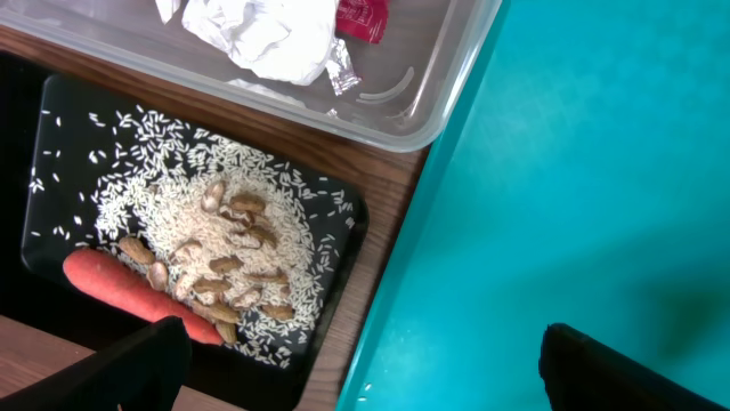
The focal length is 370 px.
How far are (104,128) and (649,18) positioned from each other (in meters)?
0.377

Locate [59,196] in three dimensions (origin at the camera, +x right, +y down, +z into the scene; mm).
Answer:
(-242, -8, 289)

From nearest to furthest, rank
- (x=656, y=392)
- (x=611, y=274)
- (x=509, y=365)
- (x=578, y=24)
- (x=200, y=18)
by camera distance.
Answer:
(x=656, y=392) → (x=200, y=18) → (x=578, y=24) → (x=611, y=274) → (x=509, y=365)

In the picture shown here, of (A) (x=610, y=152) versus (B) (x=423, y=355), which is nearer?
(A) (x=610, y=152)

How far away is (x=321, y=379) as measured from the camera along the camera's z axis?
1.012ft

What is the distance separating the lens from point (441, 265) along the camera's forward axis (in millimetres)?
274

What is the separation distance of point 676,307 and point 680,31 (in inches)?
7.37

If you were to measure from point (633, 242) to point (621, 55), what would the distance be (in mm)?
126

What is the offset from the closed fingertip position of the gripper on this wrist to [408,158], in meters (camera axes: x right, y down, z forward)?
(0.030, -0.068, 0.165)

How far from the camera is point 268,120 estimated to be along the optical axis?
0.863 ft

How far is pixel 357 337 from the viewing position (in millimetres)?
296

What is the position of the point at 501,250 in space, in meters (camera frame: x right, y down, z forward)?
(0.097, 0.032, 0.268)

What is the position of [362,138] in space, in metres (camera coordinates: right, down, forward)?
(-0.003, -0.044, 0.240)

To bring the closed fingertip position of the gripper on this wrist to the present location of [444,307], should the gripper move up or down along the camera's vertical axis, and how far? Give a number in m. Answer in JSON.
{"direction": "down", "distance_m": 0.043}

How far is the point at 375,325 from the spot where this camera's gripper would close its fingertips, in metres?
0.202

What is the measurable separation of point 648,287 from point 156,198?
0.367 metres

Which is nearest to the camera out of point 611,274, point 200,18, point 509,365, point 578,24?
point 200,18

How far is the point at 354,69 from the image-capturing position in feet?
0.802

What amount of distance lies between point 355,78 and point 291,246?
5.03 inches

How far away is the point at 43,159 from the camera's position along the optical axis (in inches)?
11.13

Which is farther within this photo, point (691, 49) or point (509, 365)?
point (509, 365)

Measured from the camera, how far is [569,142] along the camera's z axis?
24.7 centimetres

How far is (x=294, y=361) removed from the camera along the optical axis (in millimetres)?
303

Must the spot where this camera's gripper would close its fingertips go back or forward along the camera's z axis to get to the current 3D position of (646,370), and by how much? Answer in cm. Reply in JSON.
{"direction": "back", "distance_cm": 2.7}

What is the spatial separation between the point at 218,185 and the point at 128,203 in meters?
0.077

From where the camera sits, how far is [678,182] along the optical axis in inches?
9.67

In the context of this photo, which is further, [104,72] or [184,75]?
[104,72]
